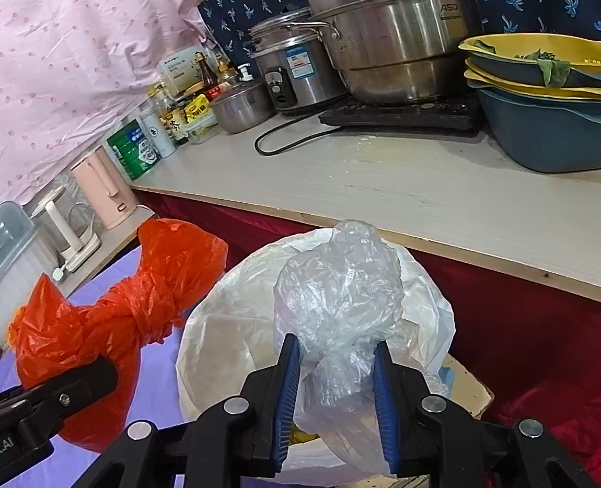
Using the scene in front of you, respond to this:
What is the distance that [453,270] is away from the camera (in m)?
0.28

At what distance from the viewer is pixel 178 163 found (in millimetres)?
883

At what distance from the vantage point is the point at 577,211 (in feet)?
0.75

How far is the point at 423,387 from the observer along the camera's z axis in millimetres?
82

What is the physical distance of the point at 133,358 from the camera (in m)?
0.15

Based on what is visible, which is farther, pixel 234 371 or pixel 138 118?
pixel 138 118

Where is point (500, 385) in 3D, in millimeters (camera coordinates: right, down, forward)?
(356, 254, 462)

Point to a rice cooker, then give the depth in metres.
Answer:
(297, 65), 0.649 metres

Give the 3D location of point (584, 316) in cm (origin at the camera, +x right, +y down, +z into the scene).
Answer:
(32.9, 8.0, 26.3)

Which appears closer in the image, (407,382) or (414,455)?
(414,455)

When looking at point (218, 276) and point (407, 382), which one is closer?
point (407, 382)

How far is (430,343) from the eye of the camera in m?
0.21

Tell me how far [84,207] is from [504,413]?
1.32 metres

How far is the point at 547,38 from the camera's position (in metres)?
0.29

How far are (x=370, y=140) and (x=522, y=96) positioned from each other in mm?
279

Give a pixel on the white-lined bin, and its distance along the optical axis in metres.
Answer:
[229, 332], 0.356 metres

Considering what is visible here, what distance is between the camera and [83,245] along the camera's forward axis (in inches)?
31.93

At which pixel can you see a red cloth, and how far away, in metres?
(568,373), 0.327 metres

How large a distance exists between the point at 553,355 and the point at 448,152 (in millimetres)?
326

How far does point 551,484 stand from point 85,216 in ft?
3.86

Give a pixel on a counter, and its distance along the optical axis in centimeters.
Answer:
(438, 196), 32.2 centimeters

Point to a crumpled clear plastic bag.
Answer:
(338, 300)
